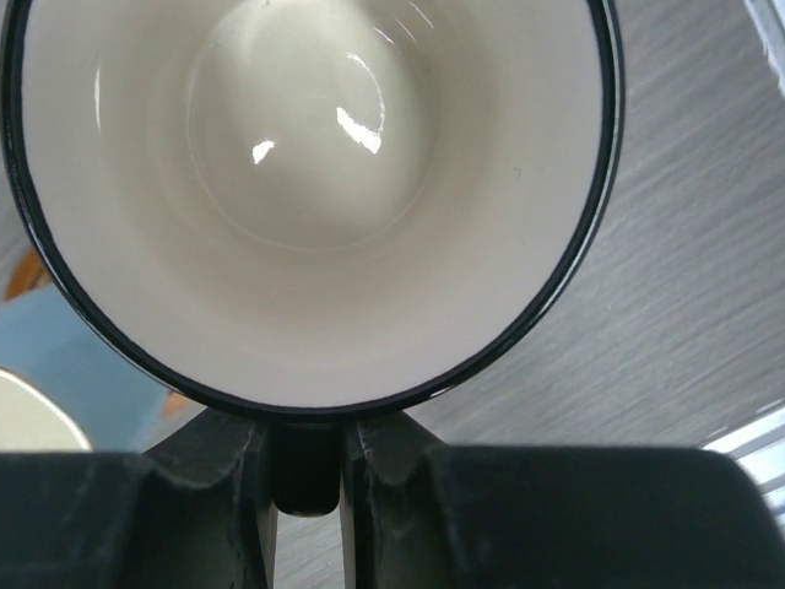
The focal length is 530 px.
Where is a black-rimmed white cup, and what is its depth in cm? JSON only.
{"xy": [313, 171], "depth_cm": 15.9}
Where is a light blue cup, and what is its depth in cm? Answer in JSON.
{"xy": [32, 338], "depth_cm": 17.4}
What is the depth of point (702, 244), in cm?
25.0
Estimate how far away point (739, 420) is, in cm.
28.1
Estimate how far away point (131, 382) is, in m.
0.200
